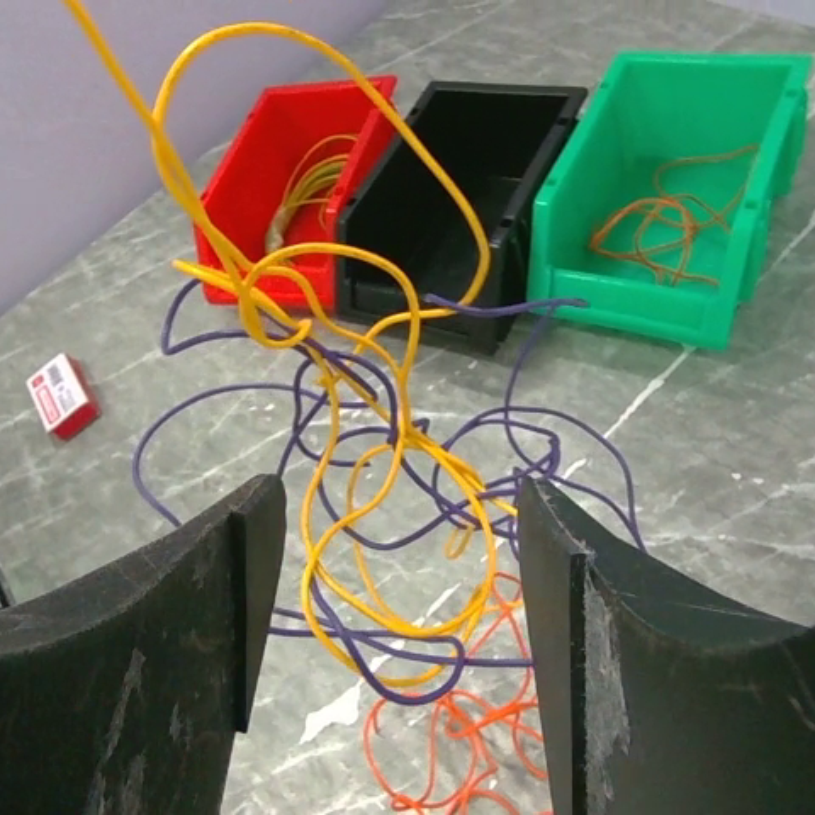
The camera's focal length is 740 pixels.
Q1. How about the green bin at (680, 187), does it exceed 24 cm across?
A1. no

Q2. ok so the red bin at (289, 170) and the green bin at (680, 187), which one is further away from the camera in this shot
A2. the red bin

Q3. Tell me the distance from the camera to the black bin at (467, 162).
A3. 56.2 cm

